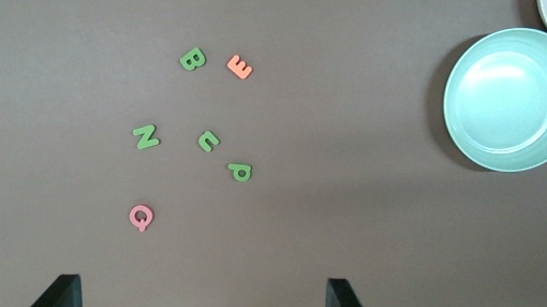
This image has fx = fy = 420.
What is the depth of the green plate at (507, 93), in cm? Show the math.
True size ≈ 19.5 cm
Edge pixels: (507, 30), (507, 171)
Size in the image = 171 - 30 = 141 px
Depth = focal length × true size / size in the image = 420 × 19.5 / 141 = 58.1 cm
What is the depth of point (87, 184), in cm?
60.4
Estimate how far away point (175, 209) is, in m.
0.61
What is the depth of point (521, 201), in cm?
61.1
